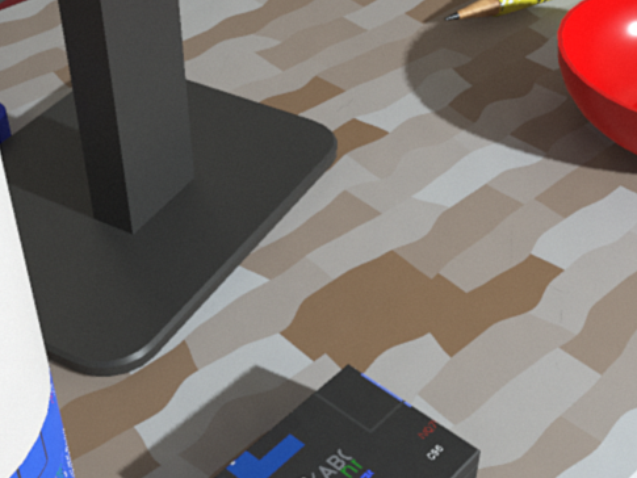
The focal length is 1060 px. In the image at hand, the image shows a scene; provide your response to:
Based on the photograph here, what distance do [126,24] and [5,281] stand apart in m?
0.268

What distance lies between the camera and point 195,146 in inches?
23.51

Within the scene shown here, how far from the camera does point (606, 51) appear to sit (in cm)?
65.7

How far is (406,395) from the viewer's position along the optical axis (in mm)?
472

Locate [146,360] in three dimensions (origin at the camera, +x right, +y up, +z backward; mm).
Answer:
(-78, -55, -482)

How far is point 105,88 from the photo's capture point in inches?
19.05

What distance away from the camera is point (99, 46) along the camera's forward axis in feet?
1.541

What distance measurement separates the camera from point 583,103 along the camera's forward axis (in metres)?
0.581

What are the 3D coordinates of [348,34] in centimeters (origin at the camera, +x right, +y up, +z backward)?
(2.0, 13.8, -71.3)

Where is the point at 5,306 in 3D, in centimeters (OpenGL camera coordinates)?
(-6.8, -1.5, -23.0)

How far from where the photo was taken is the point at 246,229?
21.36 inches

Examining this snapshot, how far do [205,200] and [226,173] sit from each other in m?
0.025

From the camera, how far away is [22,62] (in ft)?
2.243

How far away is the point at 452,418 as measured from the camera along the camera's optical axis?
0.462 metres
